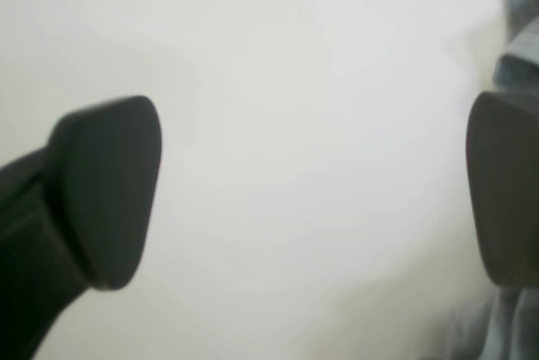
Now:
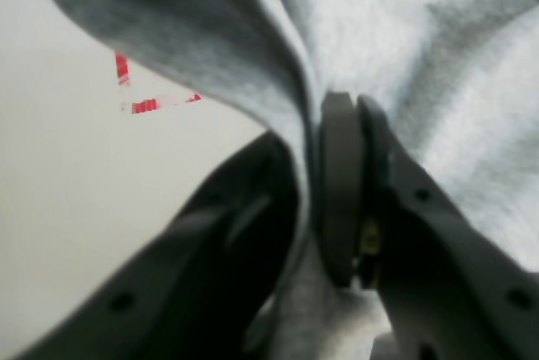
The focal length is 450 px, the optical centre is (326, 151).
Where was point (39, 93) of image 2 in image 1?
out of view
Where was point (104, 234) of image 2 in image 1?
[73, 49]
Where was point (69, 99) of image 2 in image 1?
out of view
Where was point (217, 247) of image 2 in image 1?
on the gripper
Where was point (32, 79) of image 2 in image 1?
out of view
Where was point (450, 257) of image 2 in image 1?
on the gripper
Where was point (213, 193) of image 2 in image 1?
on the gripper
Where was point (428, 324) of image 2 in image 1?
on the gripper
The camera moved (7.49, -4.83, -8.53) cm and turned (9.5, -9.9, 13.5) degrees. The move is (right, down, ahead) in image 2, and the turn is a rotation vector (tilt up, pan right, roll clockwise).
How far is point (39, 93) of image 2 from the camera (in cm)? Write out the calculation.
In image 1: out of view, so can't triangulate
Depth: about 37.7 cm
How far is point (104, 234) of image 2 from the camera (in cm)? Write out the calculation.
In image 1: (73, 49)
Lens distortion: small
Corrected for the turn = (73, 49) rotated by (-9.5, 9.9, -13.5) degrees = (163, 177)
Parallax in x = 163 - 104 = 59 px
Pixels from centre = 163 - 326 = -163 px
Depth = (focal length * move right - pixels from centre * move ahead) / parallax = (450 * 7.49 - (-163) * (-8.53)) / 59 = (3370.5 - 1390.39) / 59 = 1980.11 / 59 = 33.6 cm
